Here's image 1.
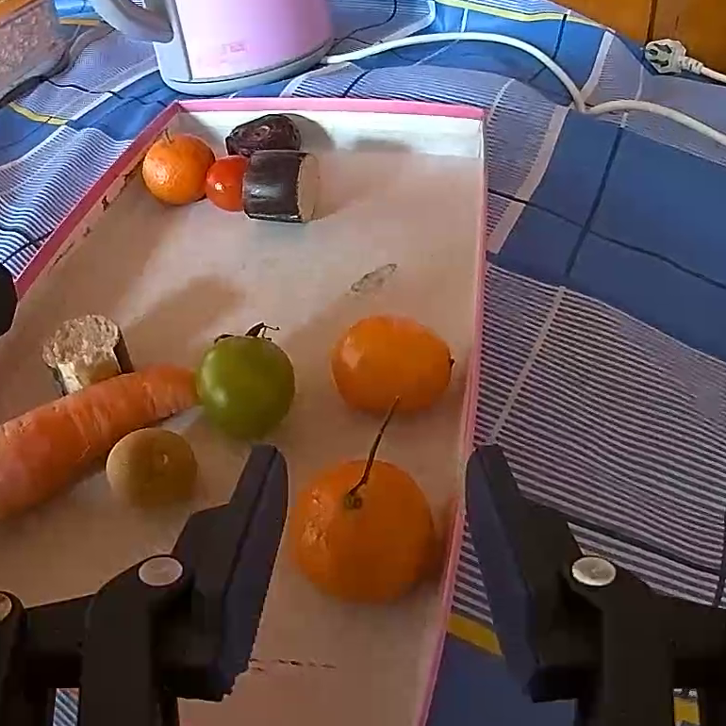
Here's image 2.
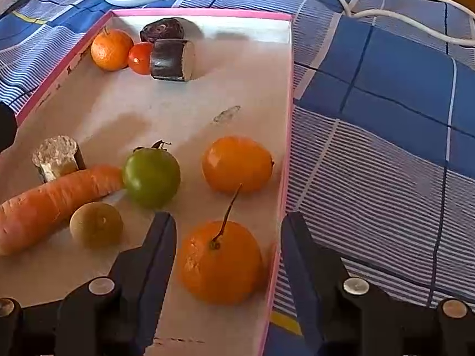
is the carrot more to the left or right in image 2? Left.
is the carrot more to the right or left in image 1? Left.
